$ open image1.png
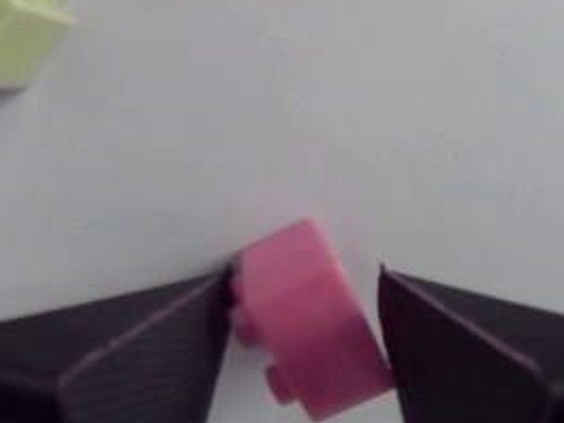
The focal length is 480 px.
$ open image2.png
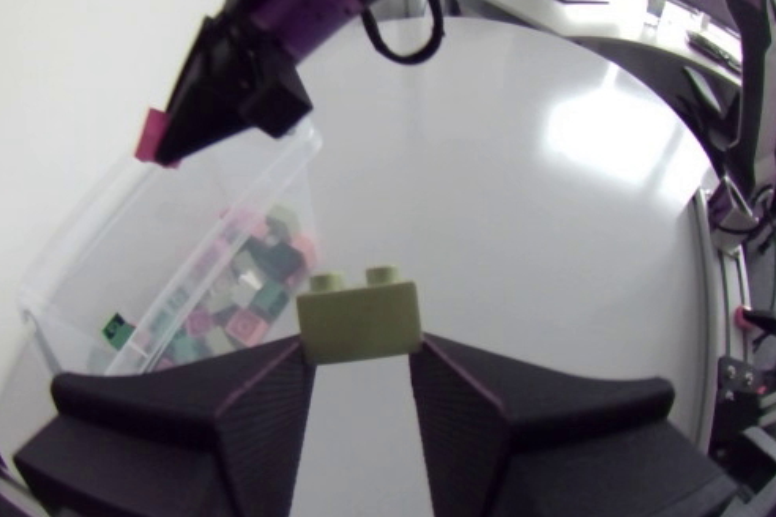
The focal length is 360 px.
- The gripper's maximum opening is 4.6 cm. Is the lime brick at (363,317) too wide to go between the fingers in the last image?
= no
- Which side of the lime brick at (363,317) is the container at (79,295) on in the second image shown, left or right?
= left
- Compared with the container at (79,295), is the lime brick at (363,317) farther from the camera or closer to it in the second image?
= closer
